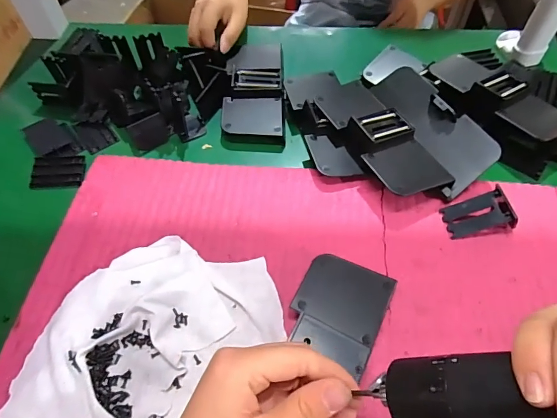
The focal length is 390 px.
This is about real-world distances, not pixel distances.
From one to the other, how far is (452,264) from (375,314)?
0.308 feet

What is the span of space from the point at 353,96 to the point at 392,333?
0.261m

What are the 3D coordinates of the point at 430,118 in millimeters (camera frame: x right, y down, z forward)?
(165, -98, 423)

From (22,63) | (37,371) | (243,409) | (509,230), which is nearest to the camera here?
(243,409)

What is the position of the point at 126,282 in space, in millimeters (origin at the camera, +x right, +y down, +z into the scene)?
(-132, 64, 340)

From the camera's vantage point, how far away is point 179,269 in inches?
13.61

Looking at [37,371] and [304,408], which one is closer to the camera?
[304,408]

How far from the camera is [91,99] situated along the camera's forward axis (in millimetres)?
458

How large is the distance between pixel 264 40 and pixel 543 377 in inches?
20.01

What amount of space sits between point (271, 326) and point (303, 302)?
35 millimetres

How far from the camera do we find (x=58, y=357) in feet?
1.011

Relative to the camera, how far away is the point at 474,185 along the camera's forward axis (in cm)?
40.4

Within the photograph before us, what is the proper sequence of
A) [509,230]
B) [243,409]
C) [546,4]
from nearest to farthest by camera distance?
[243,409] → [509,230] → [546,4]

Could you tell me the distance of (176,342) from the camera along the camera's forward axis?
31.5 centimetres

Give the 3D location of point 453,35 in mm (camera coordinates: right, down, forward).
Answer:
(247, -245, 551)

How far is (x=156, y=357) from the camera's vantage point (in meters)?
0.311

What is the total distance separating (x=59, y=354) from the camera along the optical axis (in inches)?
12.19

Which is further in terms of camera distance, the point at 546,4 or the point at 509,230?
the point at 546,4

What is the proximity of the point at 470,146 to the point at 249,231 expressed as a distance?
0.784 feet

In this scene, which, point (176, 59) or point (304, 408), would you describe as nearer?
point (304, 408)

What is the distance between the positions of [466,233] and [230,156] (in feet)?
0.840

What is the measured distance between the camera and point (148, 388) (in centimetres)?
30.0

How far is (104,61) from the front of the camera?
1.485 feet
